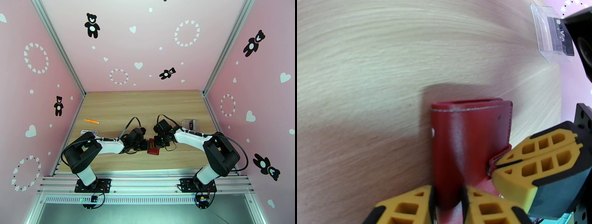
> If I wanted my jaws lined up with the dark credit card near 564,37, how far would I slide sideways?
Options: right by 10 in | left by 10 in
right by 10 in
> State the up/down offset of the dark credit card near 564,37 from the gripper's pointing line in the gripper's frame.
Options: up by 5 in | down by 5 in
up by 5 in
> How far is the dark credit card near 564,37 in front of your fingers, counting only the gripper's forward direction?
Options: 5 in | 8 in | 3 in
8 in
